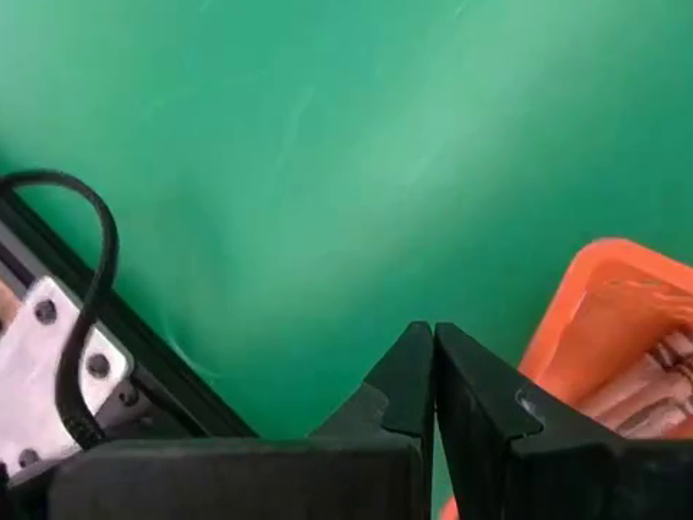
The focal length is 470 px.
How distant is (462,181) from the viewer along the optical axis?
136 millimetres

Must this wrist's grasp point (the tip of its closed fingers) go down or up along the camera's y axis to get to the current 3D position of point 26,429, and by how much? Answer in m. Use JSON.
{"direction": "down", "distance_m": 0.028}

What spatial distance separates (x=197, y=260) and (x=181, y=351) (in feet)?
0.105

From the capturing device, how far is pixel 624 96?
0.123m

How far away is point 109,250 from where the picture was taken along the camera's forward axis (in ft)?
0.485

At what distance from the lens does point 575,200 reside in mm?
130

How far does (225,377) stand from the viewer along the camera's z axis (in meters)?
0.161

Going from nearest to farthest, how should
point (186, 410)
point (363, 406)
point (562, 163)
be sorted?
point (363, 406)
point (562, 163)
point (186, 410)

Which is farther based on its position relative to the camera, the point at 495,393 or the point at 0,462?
the point at 0,462

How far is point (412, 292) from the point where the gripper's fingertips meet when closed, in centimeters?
3.7

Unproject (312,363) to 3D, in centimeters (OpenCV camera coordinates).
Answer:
(-1.1, 3.4, 15.4)

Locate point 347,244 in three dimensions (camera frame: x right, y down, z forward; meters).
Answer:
(0.001, -0.005, 0.146)

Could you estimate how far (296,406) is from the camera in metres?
0.157

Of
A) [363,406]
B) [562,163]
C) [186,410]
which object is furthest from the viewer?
[186,410]

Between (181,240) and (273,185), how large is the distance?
0.037m

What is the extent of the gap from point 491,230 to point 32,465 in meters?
0.145

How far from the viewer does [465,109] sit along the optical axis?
13.3 cm

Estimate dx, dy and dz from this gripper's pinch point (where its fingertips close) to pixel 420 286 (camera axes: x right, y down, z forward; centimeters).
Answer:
(0.3, -1.2, 3.5)

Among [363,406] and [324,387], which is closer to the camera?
[363,406]

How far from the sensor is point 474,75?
0.430 feet

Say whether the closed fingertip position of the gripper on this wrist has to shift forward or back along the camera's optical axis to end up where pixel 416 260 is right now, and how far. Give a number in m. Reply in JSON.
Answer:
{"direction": "forward", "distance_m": 0.034}

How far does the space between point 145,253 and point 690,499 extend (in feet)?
0.523

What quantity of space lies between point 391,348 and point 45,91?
0.147 metres

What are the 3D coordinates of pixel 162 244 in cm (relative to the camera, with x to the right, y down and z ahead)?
(-6.0, -0.5, 15.9)

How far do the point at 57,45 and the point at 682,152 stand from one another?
0.193 metres

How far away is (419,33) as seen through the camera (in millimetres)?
133

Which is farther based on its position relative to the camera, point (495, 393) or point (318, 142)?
point (318, 142)
